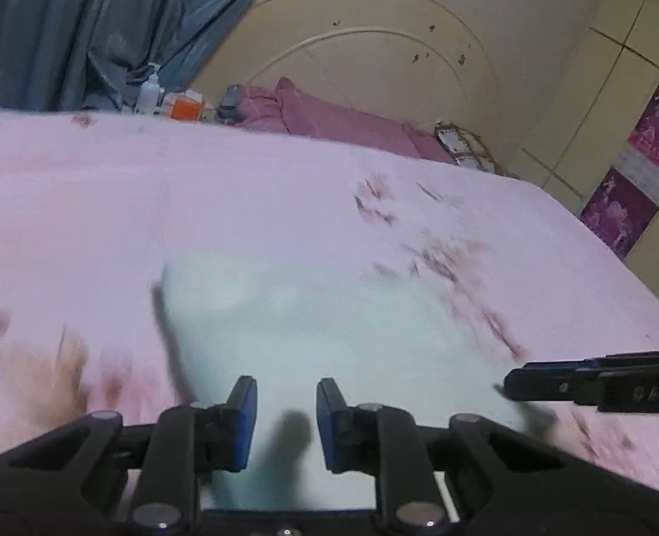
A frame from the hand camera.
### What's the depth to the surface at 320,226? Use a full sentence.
The distance between the camera and the surface at 320,226 comes out to 38.3 cm.

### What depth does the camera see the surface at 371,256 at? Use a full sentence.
In camera coordinates, the surface at 371,256 has a depth of 38.3 cm.

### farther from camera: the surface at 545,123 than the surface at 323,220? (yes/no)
yes

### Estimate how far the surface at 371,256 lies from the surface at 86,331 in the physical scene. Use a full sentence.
The actual distance between the surface at 86,331 and the surface at 371,256 is close to 24.7 cm.

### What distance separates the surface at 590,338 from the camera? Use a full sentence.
The z-distance from the camera to the surface at 590,338 is 46.5 cm.

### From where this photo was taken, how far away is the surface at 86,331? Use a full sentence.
The camera sees the surface at 86,331 at a depth of 19.6 cm.

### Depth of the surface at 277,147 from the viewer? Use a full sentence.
Along the camera's viewing axis, the surface at 277,147 is 46.6 cm out.

